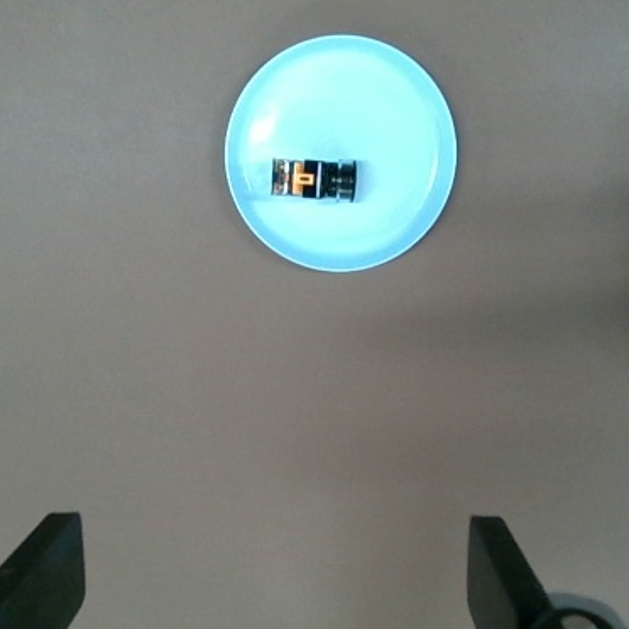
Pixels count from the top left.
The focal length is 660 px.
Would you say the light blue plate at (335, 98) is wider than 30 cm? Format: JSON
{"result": false}
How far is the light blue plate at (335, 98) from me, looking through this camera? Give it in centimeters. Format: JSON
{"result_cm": 52.8}
